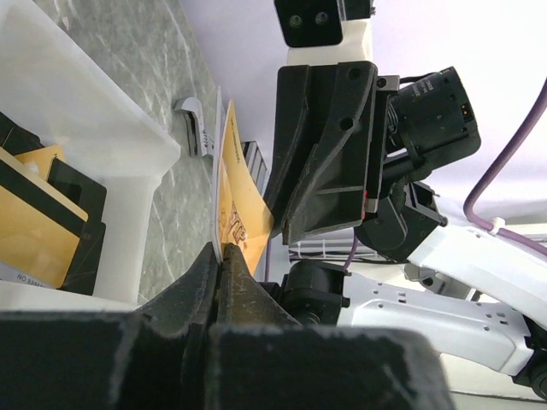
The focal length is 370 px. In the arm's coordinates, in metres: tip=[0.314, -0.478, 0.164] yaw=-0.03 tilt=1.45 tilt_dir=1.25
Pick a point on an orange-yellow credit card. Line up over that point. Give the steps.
Orange-yellow credit card: pixel (244, 205)
Where the gripper would land: (5, 271)
Error right in the image: about 0.007 m
Error up in the image: about 0.021 m
Image right, in the arm's axes = (cos(yaw), sin(yaw)) = (cos(-0.03), sin(-0.03)) = (1.000, -0.030)
Image up, in the arm's axes = (-sin(yaw), cos(yaw)) = (0.030, 1.000)
Move = error right * image right + error up * image up = 0.007 * (1.000, -0.030) + 0.021 * (0.030, 1.000) = (0.008, 0.021) m
Goal = tip + move = (0.314, -0.478) + (0.008, 0.021) = (0.322, -0.457) m
Distance to move = sqrt(0.008^2 + 0.021^2) = 0.022 m
Lined up to begin with (within 0.02 m)? 0.022 >= 0.02, so no
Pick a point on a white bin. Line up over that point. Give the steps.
White bin: pixel (97, 128)
Where the gripper would land: (5, 271)
Error right in the image: about 0.011 m
Error up in the image: about 0.087 m
Image right, in the arm's axes = (cos(yaw), sin(yaw)) = (cos(-0.03), sin(-0.03)) = (1.000, -0.030)
Image up, in the arm's axes = (-sin(yaw), cos(yaw)) = (0.030, 1.000)
Move = error right * image right + error up * image up = 0.011 * (1.000, -0.030) + 0.087 * (0.030, 1.000) = (0.014, 0.087) m
Goal = tip + move = (0.314, -0.478) + (0.014, 0.087) = (0.328, -0.391) m
Distance to move = sqrt(0.014^2 + 0.087^2) = 0.088 m
Lined up to begin with (within 0.02 m)? 0.088 >= 0.02, so no
